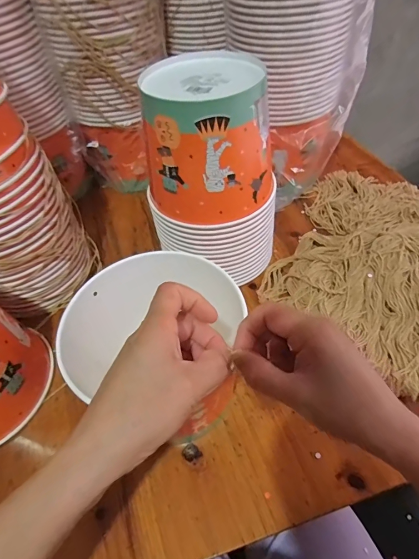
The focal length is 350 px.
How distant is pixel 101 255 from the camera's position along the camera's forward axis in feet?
1.823

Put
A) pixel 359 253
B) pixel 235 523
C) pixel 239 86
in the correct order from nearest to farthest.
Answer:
pixel 235 523, pixel 239 86, pixel 359 253

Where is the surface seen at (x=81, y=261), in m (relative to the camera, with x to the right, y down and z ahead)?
(-0.186, -0.026, 0.508)

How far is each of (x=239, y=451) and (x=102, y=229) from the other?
0.418 metres

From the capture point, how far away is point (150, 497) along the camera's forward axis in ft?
1.104

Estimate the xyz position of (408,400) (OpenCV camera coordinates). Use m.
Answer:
(0.207, 0.126, 0.364)

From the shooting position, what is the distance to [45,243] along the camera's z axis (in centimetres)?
43.9

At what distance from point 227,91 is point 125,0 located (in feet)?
0.765

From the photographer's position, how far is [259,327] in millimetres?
260

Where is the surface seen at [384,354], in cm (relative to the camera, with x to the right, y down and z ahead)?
(19.0, 8.1, 38.1)

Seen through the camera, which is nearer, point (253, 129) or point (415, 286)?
point (253, 129)

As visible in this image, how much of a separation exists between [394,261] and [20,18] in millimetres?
568

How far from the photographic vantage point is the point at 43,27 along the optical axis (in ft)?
1.539

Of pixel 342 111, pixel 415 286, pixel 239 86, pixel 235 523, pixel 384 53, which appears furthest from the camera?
pixel 384 53

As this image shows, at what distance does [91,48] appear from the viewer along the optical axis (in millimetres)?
471

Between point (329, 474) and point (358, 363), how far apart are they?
0.538 ft

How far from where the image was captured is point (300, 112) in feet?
1.636

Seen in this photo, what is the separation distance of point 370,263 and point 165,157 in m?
0.278

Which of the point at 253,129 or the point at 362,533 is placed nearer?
the point at 253,129

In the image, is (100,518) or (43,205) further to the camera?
(43,205)

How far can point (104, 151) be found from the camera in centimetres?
59.7

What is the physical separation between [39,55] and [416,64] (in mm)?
1094

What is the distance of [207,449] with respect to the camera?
0.359m
